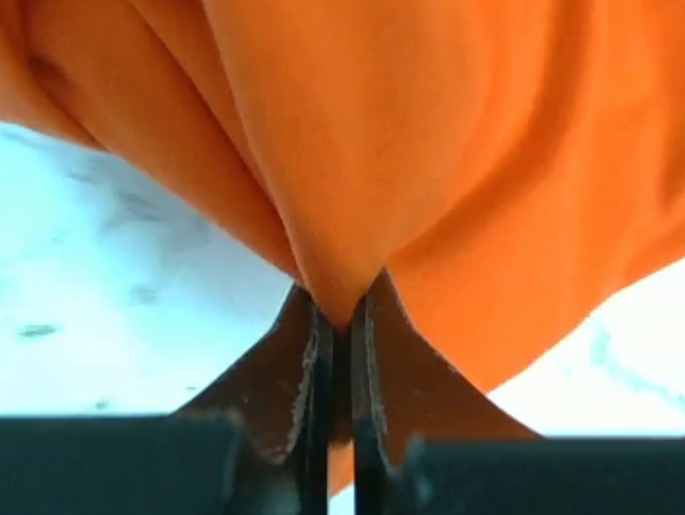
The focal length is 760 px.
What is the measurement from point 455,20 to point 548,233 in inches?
2.25

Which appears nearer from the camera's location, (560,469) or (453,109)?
(560,469)

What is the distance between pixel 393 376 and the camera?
0.092 metres

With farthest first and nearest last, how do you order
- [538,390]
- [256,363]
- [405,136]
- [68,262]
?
[538,390] > [68,262] > [405,136] > [256,363]

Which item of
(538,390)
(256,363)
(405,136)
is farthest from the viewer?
(538,390)

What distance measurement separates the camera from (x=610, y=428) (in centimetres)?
31.5

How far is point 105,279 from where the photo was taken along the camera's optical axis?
8.52 inches

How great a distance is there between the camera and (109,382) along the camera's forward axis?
235 millimetres

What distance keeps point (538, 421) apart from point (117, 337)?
164 millimetres

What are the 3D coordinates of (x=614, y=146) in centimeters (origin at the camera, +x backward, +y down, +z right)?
(-19.2, -2.9, 7.0)

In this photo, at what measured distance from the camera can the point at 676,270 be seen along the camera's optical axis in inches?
10.87

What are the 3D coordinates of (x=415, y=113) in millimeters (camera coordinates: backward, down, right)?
(-140, -27, 14)

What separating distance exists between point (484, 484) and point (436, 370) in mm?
61

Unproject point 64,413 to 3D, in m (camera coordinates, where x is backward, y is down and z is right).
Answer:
(-0.246, 0.049, -0.088)

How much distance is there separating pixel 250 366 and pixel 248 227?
63 millimetres

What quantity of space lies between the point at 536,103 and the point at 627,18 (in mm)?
35

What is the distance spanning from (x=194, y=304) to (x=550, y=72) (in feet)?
0.400

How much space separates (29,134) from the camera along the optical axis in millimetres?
189

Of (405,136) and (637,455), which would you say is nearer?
(637,455)

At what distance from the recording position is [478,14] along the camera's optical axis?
6.07 inches

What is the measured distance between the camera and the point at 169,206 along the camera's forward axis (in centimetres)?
21.0

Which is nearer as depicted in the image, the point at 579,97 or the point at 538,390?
the point at 579,97

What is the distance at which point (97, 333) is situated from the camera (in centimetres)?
22.5
